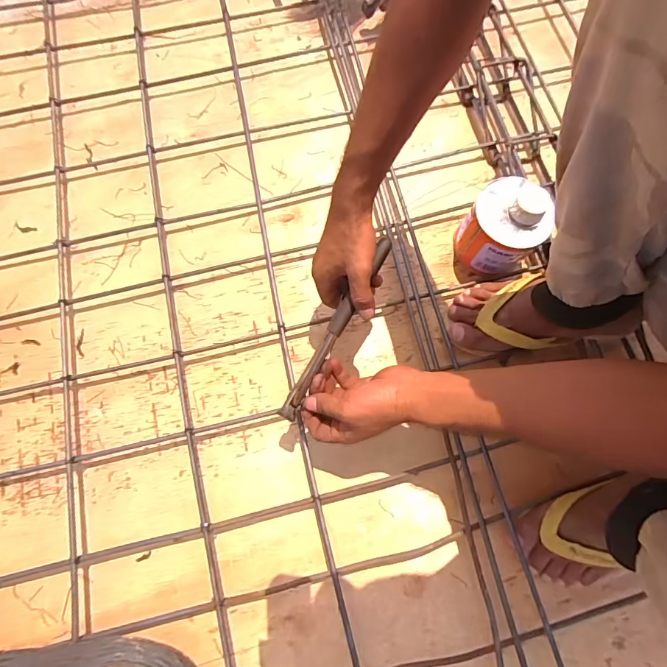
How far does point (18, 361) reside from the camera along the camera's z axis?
0.561m

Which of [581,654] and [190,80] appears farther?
[190,80]

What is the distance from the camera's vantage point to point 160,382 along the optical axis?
556 millimetres

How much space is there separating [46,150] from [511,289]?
0.743 m

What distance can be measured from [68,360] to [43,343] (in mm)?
44

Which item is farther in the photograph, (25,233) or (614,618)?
(25,233)

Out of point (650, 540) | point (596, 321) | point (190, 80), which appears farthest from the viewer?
point (190, 80)

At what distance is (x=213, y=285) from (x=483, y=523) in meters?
0.464

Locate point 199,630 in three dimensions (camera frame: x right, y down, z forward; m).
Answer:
(-0.154, 0.341, 0.475)

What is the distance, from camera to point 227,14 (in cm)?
72.1

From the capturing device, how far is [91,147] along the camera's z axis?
661mm

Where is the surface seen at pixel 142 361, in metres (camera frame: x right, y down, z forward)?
(-0.257, 0.037, 0.559)

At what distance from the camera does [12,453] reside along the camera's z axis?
52.7 centimetres

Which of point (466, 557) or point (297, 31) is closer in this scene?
point (466, 557)

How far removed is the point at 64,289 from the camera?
59.1cm

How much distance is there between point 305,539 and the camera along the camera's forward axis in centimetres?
50.3

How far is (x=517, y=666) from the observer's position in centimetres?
47.5

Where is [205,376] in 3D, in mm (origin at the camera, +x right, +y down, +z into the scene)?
(-172, 58, 559)

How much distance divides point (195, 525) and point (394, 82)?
20.00 inches

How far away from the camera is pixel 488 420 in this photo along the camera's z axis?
14.07 inches

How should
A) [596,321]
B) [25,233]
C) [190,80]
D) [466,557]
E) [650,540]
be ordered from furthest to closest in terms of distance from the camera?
[190,80]
[25,233]
[466,557]
[596,321]
[650,540]

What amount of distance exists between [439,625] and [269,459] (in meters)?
0.273
